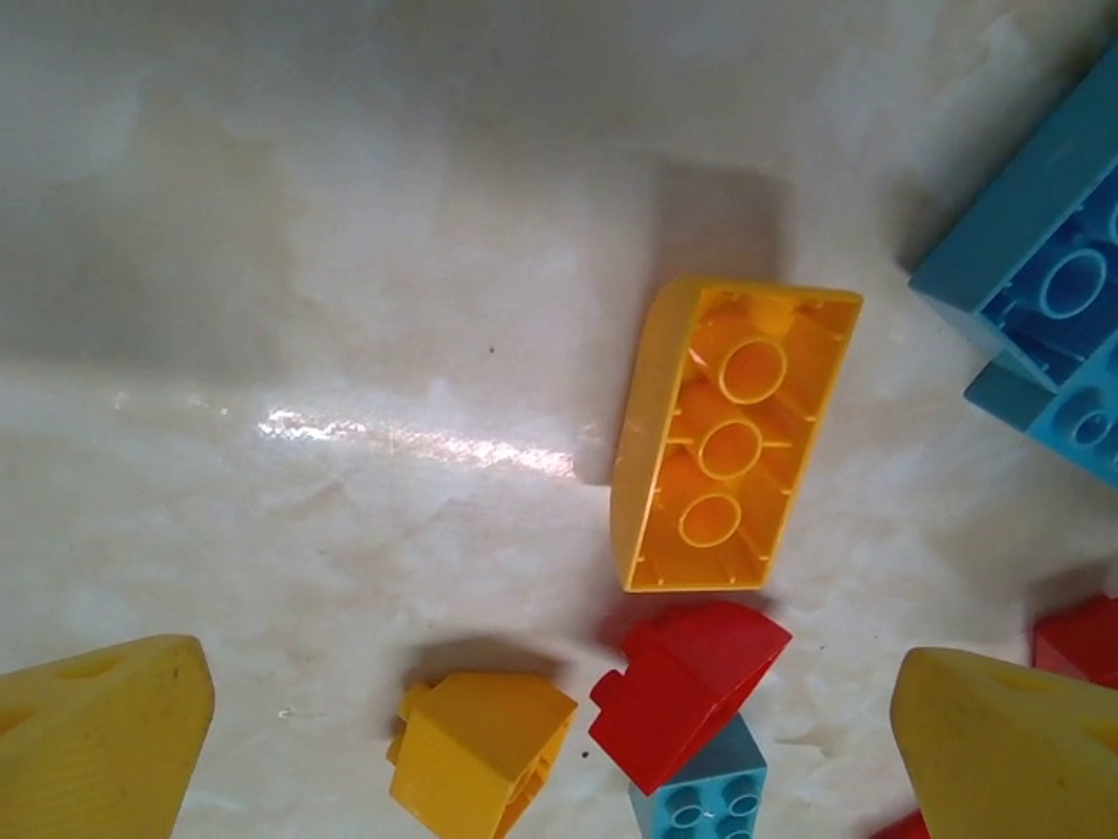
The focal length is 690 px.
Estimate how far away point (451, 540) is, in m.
0.153
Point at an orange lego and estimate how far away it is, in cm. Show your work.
Position in the image: (739, 359)
Edges: (626, 413), (807, 458)
Size in pixels = √((807 − 626)² + (458 − 413)²) = 187 px
Real size ≈ 3.6 cm
Distance = focal length × real size / size in pixels = 690 × 3.6 / 187 = 13.3 cm
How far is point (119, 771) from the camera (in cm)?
7.6
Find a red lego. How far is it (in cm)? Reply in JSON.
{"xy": [701, 656], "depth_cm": 15.1}
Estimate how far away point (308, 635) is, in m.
0.157
